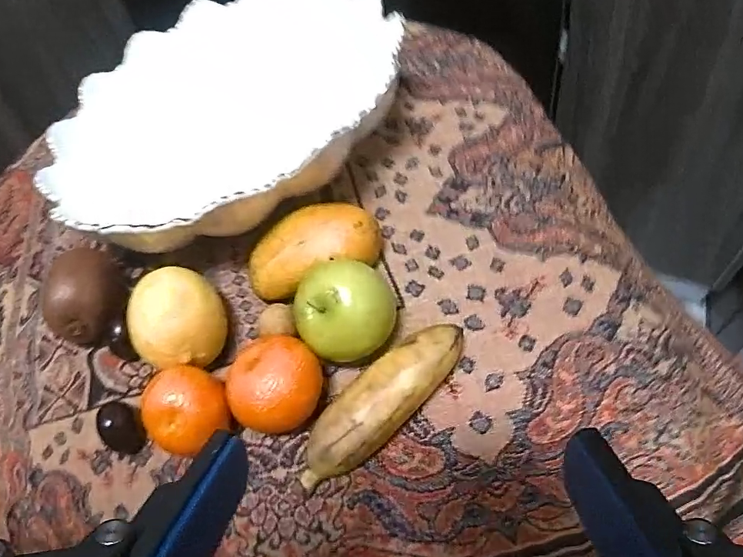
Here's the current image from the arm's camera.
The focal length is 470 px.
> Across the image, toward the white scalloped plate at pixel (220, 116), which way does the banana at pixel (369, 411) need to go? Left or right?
left
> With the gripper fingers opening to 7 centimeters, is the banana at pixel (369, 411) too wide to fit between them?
nope
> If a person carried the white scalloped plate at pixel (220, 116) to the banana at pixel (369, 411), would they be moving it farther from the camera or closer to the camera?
closer
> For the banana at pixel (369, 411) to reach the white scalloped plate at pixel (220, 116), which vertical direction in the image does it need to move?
up
